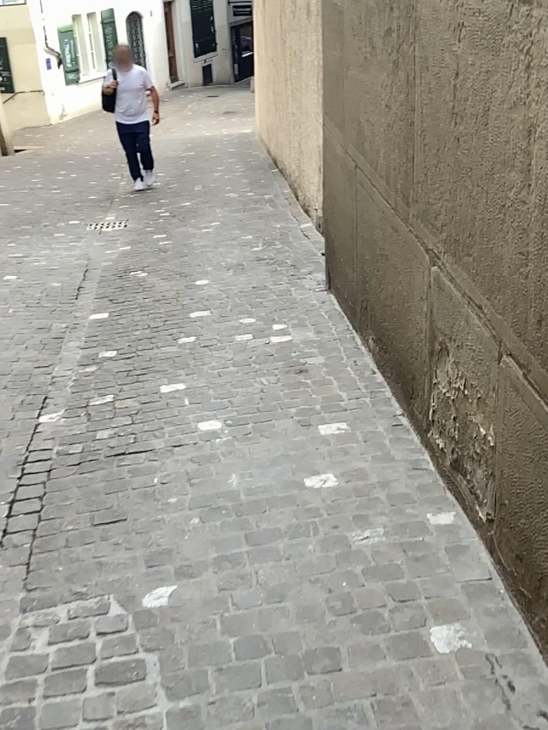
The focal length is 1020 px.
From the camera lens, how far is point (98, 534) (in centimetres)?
322

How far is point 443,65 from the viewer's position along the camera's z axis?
2886 mm

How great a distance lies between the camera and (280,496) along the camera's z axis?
333 cm

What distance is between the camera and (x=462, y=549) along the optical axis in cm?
288

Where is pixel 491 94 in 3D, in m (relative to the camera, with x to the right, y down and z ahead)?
(0.53, -0.66, 2.45)

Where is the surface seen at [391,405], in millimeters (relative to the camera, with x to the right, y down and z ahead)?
(464, 161, 4030)

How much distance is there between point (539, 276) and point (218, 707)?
1.21m

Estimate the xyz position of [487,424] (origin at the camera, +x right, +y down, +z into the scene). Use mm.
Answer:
(581, 163, 2764)

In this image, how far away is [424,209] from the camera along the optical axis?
333cm

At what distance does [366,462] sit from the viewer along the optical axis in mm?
3521

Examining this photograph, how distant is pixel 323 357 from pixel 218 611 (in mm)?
2069

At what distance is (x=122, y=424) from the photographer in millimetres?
4083

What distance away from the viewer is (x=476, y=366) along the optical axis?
111 inches

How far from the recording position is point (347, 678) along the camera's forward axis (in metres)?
2.38
